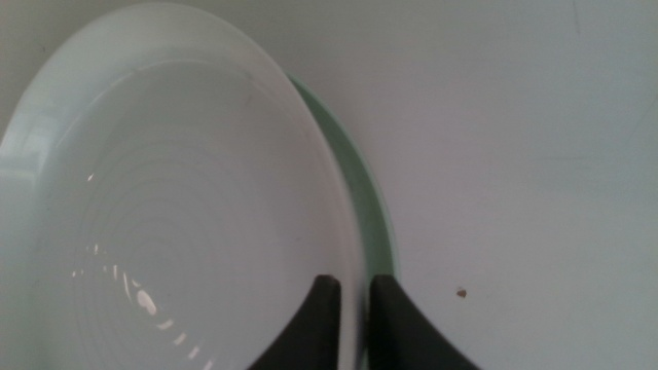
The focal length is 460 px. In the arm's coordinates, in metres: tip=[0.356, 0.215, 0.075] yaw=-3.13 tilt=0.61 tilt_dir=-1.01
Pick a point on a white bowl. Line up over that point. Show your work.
White bowl: pixel (154, 195)
Where the gripper would land: (398, 293)
Offset right in the picture ≈ -0.098 m
Offset up in the picture ≈ 0.037 m
Picture right, in the arm's axes = (cos(yaw), sin(yaw)) = (cos(-3.13), sin(-3.13)) = (-1.000, -0.012)
Picture up, in the arm's axes = (-sin(yaw), cos(yaw)) = (0.012, -1.000)
Move = offset right * picture right + offset up * picture up = -0.098 * (-1.000, -0.012) + 0.037 * (0.012, -1.000) = (0.098, -0.036) m
Goal = tip + move = (0.356, 0.215) + (0.098, -0.036) = (0.454, 0.179) m
Length of the move = sqrt(0.098^2 + (-0.036)^2) = 0.104 m
Already lined up (within 0.02 m)? 0.104 >= 0.02, so no
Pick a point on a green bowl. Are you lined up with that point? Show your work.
Green bowl: pixel (362, 195)
Where the gripper would land: (398, 293)
Offset right in the picture ≈ -0.014 m
Offset up in the picture ≈ 0.036 m
Picture right, in the arm's axes = (cos(yaw), sin(yaw)) = (cos(-3.13), sin(-3.13)) = (-1.000, -0.012)
Picture up, in the arm's axes = (-sin(yaw), cos(yaw)) = (0.012, -1.000)
Move = offset right * picture right + offset up * picture up = -0.014 * (-1.000, -0.012) + 0.036 * (0.012, -1.000) = (0.014, -0.036) m
Goal = tip + move = (0.356, 0.215) + (0.014, -0.036) = (0.370, 0.179) m
Length of the move = sqrt(0.014^2 + (-0.036)^2) = 0.039 m
Lined up (within 0.02 m)? 0.039 >= 0.02, so no
